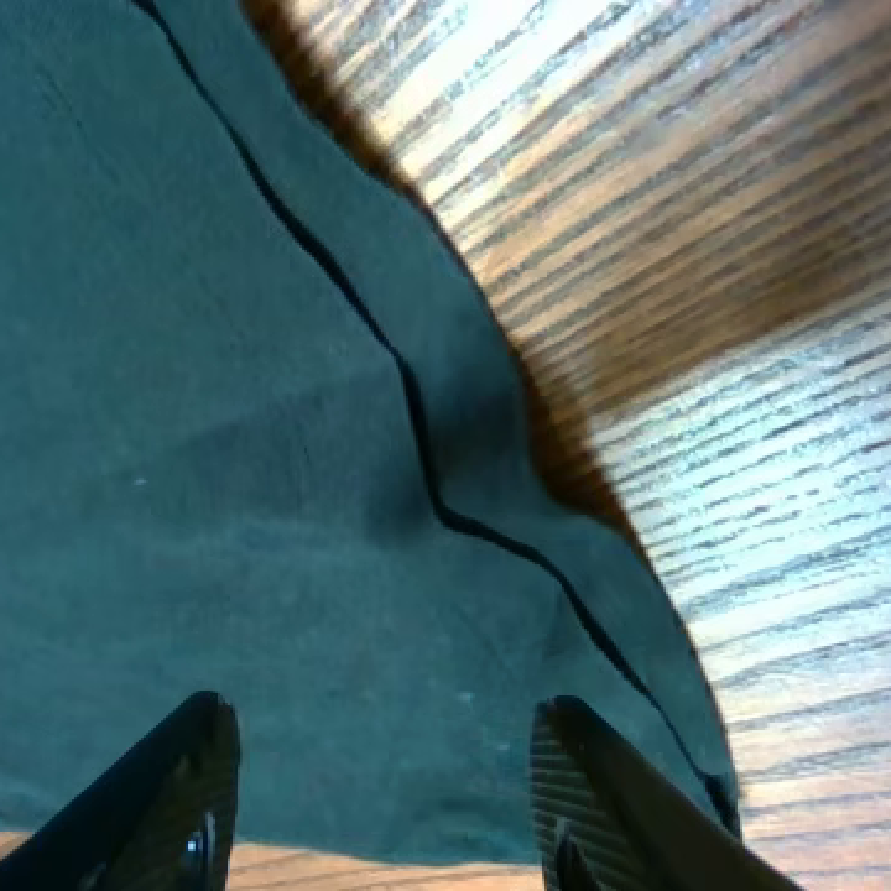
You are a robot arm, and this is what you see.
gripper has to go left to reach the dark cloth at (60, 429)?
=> Yes.
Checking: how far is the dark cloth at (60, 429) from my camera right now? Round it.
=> 16 cm.
